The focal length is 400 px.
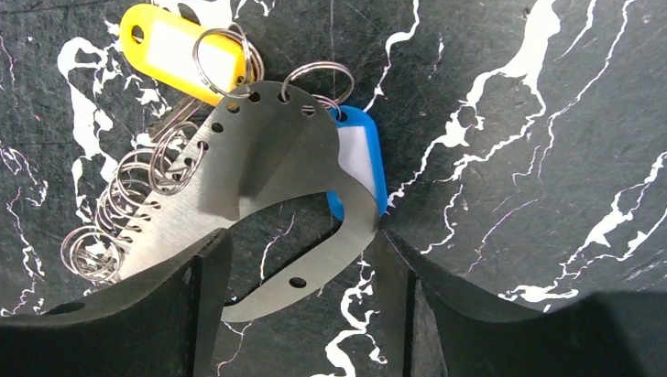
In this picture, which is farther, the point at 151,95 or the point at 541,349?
the point at 151,95

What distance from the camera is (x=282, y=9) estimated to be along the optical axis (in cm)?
12.0

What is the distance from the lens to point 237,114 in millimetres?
129

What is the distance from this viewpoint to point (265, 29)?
0.124 metres

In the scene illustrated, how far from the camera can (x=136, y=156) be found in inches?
6.27

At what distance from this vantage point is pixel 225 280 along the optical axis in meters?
0.138

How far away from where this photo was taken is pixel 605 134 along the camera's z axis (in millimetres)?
125

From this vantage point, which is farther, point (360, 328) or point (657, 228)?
point (360, 328)

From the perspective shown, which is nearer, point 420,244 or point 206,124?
point 206,124

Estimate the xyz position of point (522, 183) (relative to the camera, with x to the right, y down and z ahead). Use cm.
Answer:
(6.5, -0.2, 13.8)

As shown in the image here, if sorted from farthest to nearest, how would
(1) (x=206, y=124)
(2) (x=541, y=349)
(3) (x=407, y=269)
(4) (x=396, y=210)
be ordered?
1. (4) (x=396, y=210)
2. (1) (x=206, y=124)
3. (3) (x=407, y=269)
4. (2) (x=541, y=349)

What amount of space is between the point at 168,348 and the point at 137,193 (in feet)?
0.343

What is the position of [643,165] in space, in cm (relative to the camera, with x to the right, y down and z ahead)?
(9.8, -0.7, 12.8)

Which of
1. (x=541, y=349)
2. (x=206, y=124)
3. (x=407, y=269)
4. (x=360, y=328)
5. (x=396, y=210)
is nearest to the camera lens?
(x=541, y=349)

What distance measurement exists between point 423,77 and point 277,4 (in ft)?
0.164

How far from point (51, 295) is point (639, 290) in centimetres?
29.4

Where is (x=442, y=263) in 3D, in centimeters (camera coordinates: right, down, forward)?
(4.4, 3.1, 16.4)

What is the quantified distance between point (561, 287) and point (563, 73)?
8.8 cm

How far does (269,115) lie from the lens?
129 millimetres

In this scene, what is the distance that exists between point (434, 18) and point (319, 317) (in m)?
0.144

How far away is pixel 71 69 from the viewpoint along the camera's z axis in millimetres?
142

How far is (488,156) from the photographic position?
5.32 inches

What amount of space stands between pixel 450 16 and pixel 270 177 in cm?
7.7
